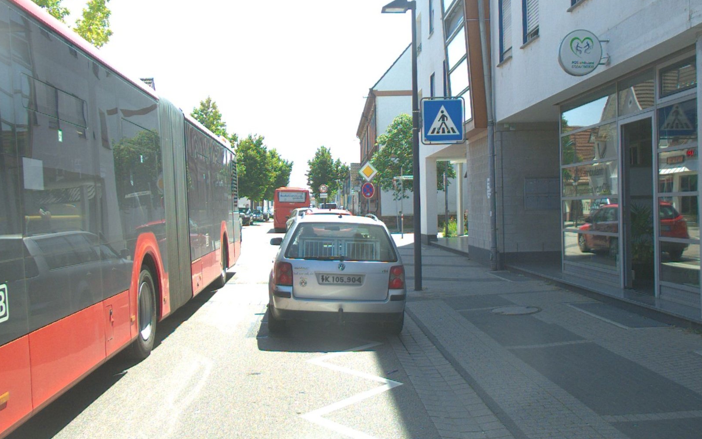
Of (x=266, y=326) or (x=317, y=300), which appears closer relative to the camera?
(x=317, y=300)

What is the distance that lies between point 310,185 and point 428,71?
26732mm

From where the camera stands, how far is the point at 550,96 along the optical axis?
40.1 feet

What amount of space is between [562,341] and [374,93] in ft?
142

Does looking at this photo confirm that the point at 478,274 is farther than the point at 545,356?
Yes

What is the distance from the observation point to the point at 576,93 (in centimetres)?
1190

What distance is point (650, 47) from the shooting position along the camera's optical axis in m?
8.60

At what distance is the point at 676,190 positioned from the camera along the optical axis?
938cm

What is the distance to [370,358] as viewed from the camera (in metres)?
7.47

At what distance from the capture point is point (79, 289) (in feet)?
17.2

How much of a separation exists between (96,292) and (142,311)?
4.84 feet

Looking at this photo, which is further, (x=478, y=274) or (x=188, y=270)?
(x=478, y=274)

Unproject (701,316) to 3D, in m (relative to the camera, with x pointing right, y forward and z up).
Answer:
(3.95, 7.98, -1.03)

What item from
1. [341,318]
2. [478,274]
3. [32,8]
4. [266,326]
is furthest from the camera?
[478,274]

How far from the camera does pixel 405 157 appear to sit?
136ft

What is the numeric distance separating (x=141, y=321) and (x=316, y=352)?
1.93m

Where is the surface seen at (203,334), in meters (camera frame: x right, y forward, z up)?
(-1.88, 8.91, -1.39)

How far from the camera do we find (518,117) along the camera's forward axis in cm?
1514

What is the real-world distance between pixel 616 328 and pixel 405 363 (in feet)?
8.46

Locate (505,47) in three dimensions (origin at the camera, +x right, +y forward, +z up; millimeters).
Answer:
(3391, 15360, 3589)

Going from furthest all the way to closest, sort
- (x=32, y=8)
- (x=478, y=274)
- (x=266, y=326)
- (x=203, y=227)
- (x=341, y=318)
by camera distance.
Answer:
(x=478, y=274)
(x=203, y=227)
(x=266, y=326)
(x=341, y=318)
(x=32, y=8)

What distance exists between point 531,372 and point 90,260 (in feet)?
13.2

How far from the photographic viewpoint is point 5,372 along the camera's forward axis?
3901 mm
